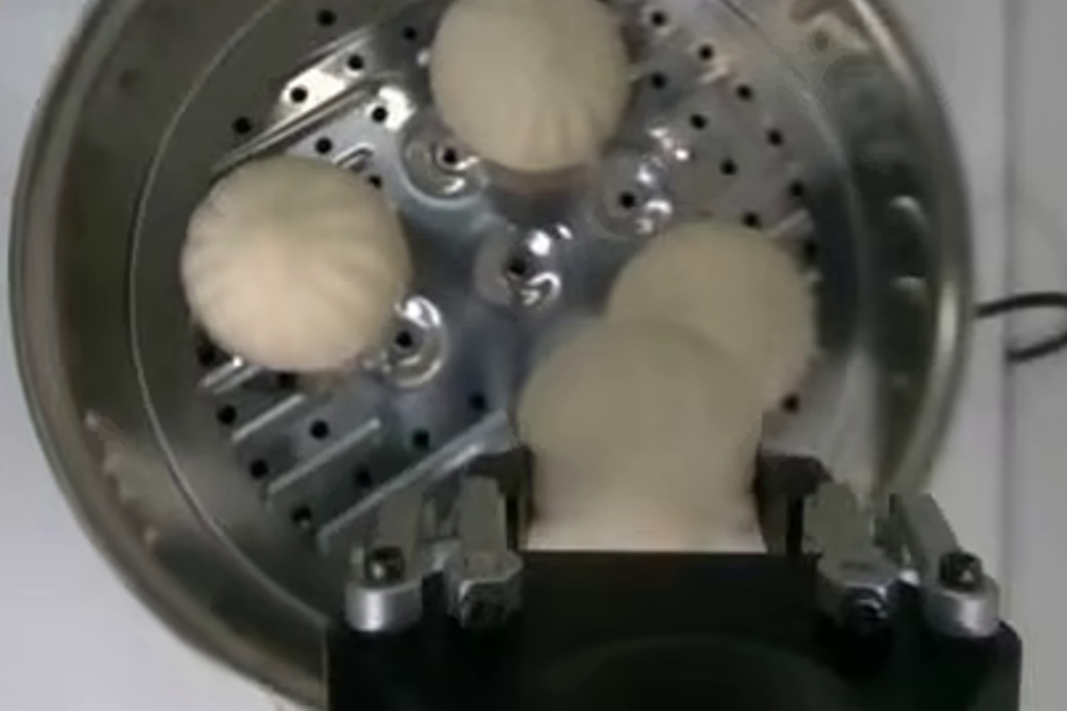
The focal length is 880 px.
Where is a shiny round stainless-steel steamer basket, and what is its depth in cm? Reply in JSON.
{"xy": [248, 51], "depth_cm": 33.8}
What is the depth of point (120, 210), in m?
0.303
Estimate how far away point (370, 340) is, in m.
0.308
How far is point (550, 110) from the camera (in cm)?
32.4
